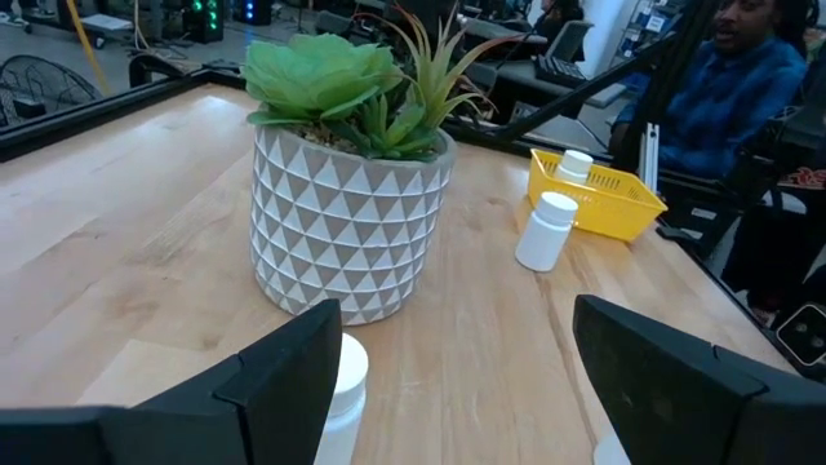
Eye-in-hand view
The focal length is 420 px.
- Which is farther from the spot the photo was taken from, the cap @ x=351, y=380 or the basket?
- The basket, it's more distant.
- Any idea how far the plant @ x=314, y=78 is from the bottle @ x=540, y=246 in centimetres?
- About 26.1 centimetres apart.
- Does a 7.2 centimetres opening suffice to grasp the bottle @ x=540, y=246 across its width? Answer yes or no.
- Yes
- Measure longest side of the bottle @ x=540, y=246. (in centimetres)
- That's around 7.5 centimetres.
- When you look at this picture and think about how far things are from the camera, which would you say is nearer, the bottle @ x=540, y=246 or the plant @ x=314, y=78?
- I'd say the plant.
